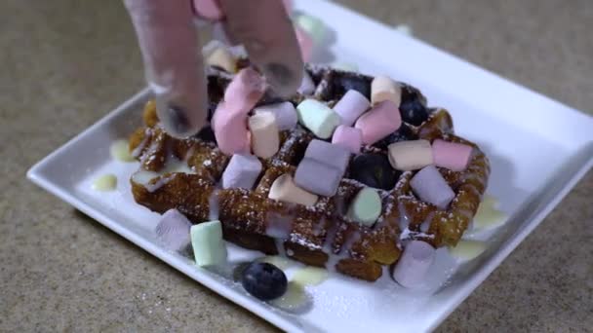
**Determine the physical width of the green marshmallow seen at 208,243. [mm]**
Probably around 10mm.

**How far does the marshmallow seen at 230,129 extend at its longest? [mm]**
around 17mm

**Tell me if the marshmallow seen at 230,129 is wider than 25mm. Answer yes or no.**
no

